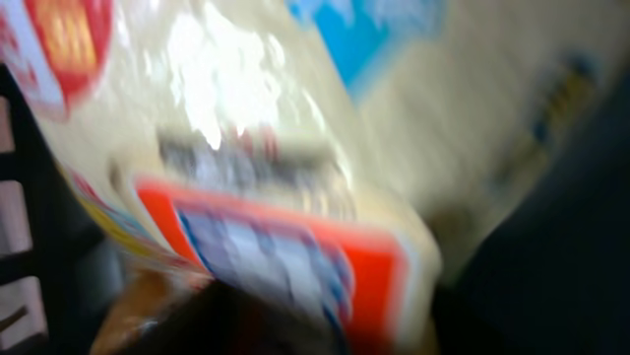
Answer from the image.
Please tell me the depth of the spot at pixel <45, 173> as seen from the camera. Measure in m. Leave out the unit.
0.114
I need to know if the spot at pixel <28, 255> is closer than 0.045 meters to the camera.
No.
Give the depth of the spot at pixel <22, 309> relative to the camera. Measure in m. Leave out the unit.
0.111
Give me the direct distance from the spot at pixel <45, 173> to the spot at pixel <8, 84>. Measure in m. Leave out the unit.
0.031
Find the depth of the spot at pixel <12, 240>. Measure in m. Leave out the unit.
0.107
